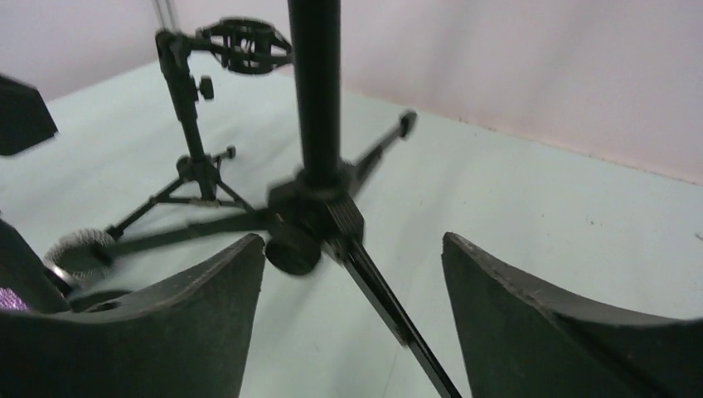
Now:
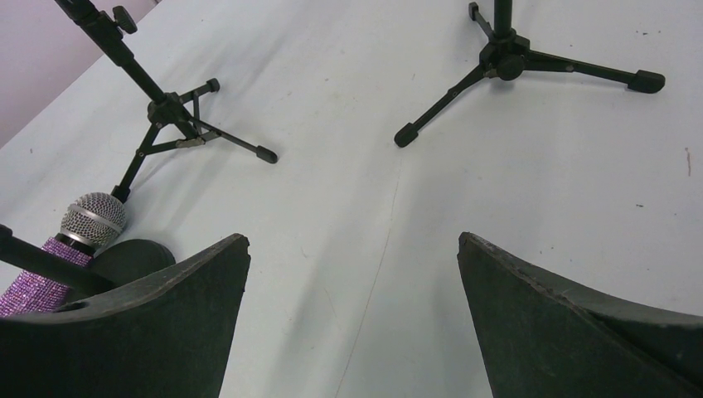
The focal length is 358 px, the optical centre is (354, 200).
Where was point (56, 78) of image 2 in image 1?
[42, 85]
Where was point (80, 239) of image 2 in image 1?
[62, 274]
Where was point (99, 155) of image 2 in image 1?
[84, 183]
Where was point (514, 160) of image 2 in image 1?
hidden
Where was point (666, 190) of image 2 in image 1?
hidden
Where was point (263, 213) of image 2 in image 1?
[273, 294]
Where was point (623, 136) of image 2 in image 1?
hidden
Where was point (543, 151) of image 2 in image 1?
hidden
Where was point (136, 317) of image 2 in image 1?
on the gripper
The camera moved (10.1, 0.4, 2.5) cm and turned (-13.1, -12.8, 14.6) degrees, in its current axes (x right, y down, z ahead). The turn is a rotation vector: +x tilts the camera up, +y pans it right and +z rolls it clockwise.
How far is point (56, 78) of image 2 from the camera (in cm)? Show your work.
Same point in image 1: (42, 85)
Lens distortion: small
Without the rotation = (42, 85) rotated by (13.1, 12.8, -14.6) degrees = (120, 83)
Disparity in x = 120 − 56 = 64 px
Pixels from centre = 120 − 354 = -234 px
Depth = (focal length × move right − pixels from centre × move ahead) / disparity = (358 × 10.1 − (-234) × 2.5) / 64 = (3615.8 − (-585)) / 64 = 4200.8 / 64 = 65.6 cm
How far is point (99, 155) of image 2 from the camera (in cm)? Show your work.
Same point in image 1: (84, 183)
Lens distortion: small
Without the rotation = (84, 183) rotated by (13.1, 12.8, -14.6) degrees = (184, 160)
Disparity in x = 184 − 99 = 85 px
Pixels from centre = 184 − 354 = -170 px
Depth = (focal length × move right − pixels from centre × move ahead) / disparity = (358 × 10.1 − (-170) × 2.5) / 85 = (3615.8 − (-425)) / 85 = 4040.8 / 85 = 47.5 cm
